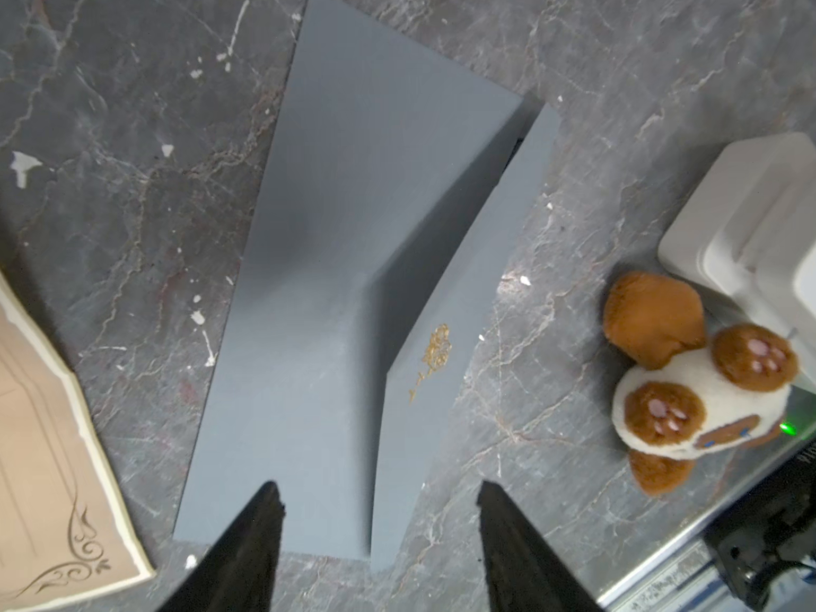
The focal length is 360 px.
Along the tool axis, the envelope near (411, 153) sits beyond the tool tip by 0.088 meters.
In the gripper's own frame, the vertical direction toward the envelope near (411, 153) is up.
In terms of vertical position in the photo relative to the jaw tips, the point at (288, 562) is further down.
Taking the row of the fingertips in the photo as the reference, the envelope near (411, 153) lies above it.
